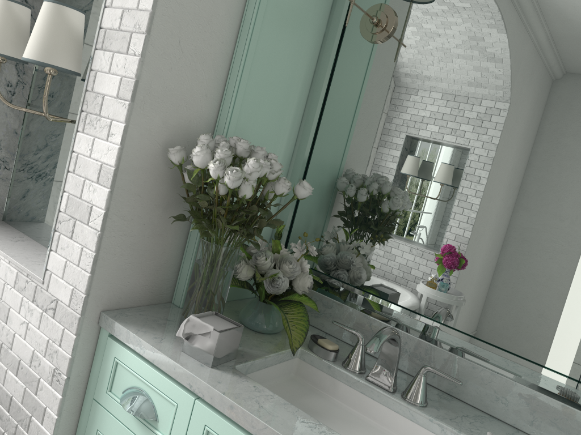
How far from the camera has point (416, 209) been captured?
178 centimetres

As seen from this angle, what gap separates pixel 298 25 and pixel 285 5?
0.10 meters

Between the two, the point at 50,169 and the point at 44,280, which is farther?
the point at 50,169

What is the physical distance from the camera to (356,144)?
6.36ft

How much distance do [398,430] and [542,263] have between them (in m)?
0.67

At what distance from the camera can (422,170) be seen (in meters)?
1.78

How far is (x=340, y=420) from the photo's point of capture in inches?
60.3

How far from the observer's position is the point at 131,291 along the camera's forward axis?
1669 millimetres

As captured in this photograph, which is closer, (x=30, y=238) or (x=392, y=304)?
(x=392, y=304)

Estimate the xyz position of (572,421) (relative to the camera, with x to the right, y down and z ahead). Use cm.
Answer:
(82, 65, 146)

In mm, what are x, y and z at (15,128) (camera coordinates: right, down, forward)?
(-1172, -290, 2140)

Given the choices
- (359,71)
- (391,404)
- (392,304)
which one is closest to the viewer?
(391,404)

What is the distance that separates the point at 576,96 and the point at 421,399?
1.03 m

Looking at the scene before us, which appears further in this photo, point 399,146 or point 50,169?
point 50,169

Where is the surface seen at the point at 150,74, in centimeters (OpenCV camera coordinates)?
(-42, -37, 150)

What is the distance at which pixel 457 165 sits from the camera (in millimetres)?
1713

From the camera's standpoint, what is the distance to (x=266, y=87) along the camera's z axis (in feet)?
6.06

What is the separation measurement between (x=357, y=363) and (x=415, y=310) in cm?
29

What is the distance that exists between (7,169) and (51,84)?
430mm

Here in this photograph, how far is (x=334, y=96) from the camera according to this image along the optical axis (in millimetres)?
2008

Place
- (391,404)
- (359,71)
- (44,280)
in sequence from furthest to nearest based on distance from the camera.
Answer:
(359,71) → (44,280) → (391,404)

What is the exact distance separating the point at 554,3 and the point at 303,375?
146 centimetres

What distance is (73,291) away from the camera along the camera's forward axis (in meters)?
1.56
